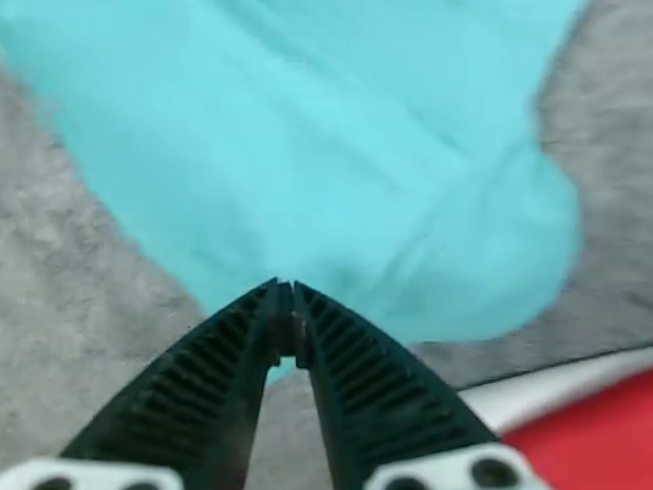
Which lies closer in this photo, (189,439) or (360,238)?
(189,439)

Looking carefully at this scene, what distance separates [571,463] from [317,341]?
11.1cm

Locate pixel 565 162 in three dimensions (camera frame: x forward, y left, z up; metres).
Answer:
(0.167, -0.072, 0.025)

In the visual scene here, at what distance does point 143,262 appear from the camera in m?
0.179

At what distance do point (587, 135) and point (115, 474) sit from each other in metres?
0.150

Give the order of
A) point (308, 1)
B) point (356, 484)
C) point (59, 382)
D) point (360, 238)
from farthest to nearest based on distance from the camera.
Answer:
point (59, 382) > point (360, 238) > point (308, 1) > point (356, 484)

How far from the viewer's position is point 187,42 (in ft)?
0.484

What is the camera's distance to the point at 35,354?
0.641 ft

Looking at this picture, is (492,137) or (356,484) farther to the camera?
(492,137)

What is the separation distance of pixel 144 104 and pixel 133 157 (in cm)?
1.7

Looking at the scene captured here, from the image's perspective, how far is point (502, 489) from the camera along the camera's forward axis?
77 mm

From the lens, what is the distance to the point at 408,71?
15.2cm

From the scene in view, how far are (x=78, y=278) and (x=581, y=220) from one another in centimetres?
16.3

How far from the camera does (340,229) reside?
16.4 centimetres

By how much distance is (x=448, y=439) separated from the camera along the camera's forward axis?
0.287ft

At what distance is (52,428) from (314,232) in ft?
0.436

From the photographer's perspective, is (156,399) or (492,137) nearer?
(156,399)

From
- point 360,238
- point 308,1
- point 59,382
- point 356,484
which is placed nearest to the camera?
point 356,484

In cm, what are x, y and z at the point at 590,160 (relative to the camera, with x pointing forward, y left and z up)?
(16.7, -7.9, 2.5)

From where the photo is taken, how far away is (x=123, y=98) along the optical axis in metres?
0.154

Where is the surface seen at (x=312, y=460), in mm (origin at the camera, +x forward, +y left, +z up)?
(225, 6, -86)

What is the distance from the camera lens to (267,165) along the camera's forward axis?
0.527 feet

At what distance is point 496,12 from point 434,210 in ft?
0.182
